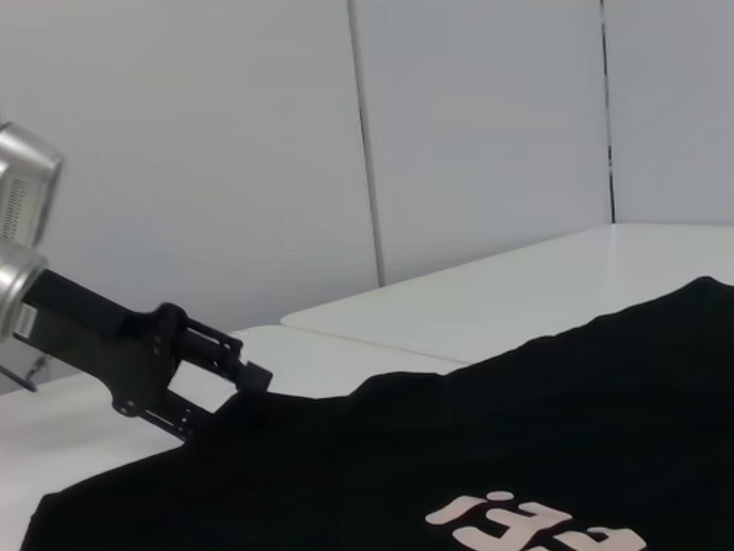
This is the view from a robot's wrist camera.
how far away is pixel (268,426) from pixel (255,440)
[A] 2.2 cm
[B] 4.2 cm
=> [A] 2.2 cm
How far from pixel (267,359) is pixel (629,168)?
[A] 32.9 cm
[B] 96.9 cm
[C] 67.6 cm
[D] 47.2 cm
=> [C] 67.6 cm
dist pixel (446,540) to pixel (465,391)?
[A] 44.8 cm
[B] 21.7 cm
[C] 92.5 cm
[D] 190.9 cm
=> [B] 21.7 cm
